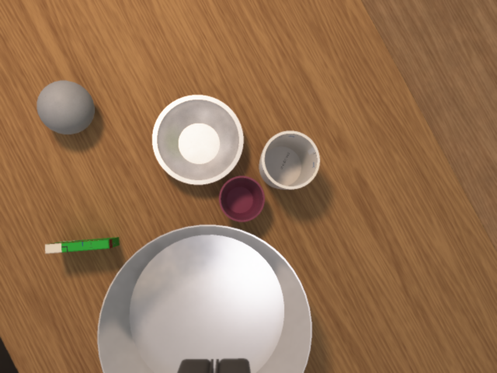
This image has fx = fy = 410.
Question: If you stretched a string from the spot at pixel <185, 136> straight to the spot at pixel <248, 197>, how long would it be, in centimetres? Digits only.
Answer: 10.3

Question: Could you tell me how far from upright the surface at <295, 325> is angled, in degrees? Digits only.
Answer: 11

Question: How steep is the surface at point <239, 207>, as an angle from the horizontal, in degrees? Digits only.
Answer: 0

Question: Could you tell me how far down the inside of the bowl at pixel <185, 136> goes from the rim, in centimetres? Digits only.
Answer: 2.6

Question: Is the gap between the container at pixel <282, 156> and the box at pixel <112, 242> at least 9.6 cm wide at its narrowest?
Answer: Yes.

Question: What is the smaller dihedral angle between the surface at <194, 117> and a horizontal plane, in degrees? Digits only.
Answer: 36

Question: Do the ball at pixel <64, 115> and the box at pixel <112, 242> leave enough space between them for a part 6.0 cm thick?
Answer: Yes.

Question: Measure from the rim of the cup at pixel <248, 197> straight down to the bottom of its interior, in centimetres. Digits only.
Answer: 3.5

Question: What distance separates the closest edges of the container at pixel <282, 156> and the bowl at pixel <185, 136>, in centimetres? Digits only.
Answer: 2.2

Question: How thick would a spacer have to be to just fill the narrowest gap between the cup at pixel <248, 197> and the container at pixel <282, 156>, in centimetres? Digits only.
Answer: 0.9

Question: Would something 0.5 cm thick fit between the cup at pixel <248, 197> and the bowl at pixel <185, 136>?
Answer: Yes.

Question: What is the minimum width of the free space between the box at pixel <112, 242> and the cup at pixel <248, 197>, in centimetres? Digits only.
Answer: 11.8

